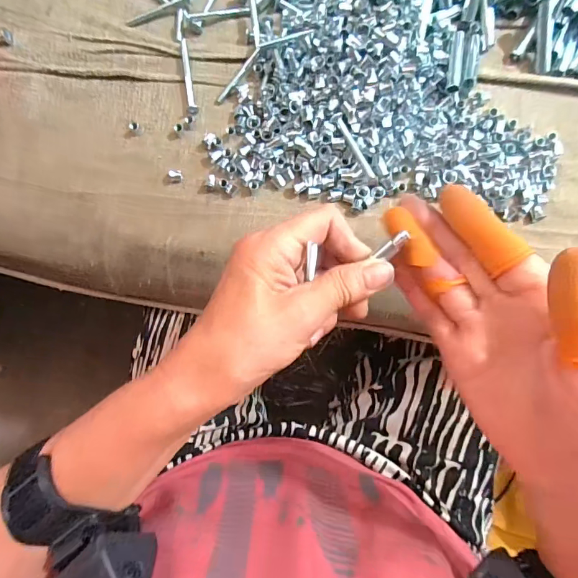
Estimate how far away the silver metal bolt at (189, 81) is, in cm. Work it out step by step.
Edges: (183, 38), (193, 115)
True span ≈ 6.2 cm
Apparent span = sqrt((193 - 183)^2 + (115 - 38)^2) = 78 px
Focal length ≈ 410 px
Distance = focal length * true span / apparent span = 410 * 6.2 / 78 = 32.6 cm
